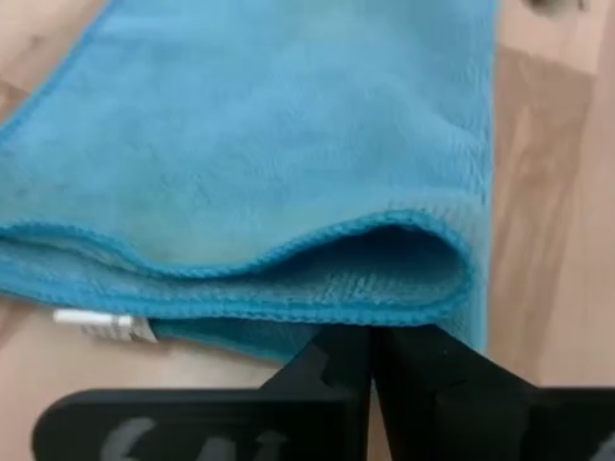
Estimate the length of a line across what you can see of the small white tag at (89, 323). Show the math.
Real size: about 2.4 cm
Edge pixels: (54, 320), (151, 330)
Apparent size = sqrt((151 - 54)^2 + (330 - 320)^2) = 98 px
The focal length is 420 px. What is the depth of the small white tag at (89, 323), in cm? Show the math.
Distance = focal length * real size / apparent size = 420 * 2.4 / 98 = 10.3 cm
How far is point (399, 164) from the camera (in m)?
0.134
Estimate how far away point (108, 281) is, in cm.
10.8
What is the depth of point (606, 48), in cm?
18.6
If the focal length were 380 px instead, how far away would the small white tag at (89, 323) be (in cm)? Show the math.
Distance = focal length * real size / apparent size = 380 * 2.4 / 98 = 9.3 cm
